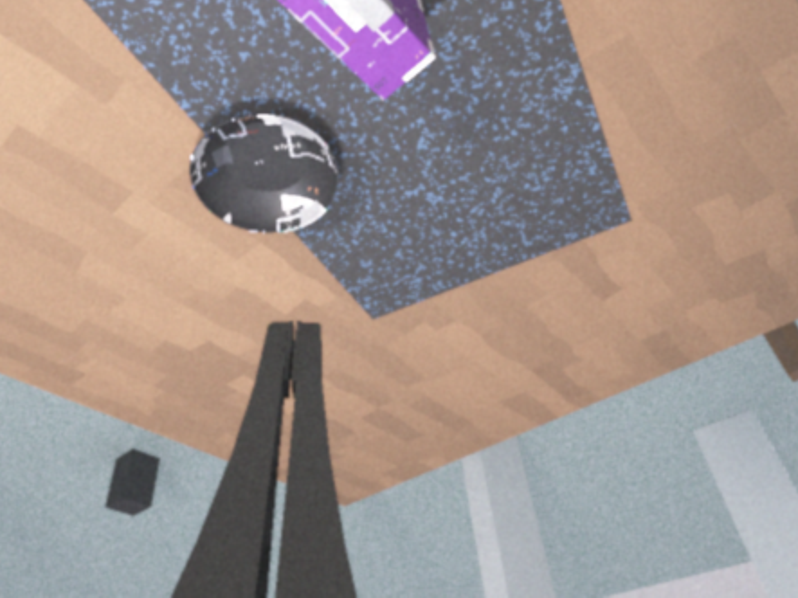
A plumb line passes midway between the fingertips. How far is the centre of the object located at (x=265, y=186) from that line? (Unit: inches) 8.5
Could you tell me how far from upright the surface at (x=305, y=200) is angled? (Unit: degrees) 43
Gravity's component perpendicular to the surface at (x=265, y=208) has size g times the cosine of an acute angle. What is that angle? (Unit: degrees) 44
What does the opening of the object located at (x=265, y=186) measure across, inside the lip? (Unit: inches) 4.7
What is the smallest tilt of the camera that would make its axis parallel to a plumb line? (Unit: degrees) 50
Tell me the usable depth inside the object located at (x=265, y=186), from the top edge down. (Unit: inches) 1.1
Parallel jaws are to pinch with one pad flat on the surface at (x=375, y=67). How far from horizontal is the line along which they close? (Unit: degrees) 90
